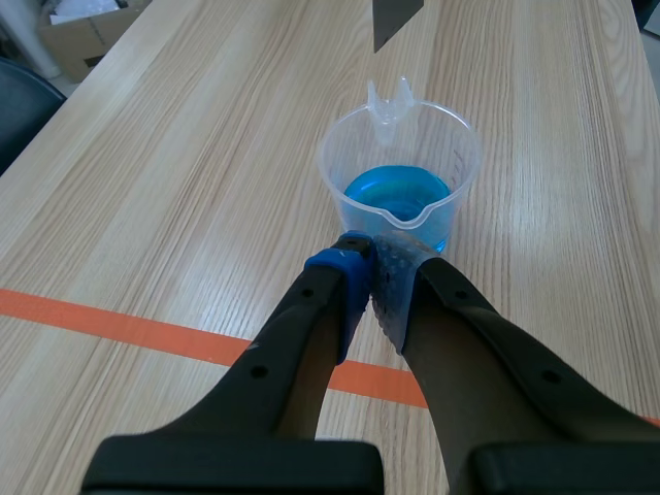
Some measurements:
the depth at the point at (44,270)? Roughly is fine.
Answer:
about 33 cm
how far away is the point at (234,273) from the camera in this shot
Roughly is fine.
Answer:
about 31 cm
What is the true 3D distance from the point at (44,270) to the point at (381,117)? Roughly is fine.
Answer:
about 29 cm
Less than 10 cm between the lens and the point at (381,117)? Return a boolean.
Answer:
false
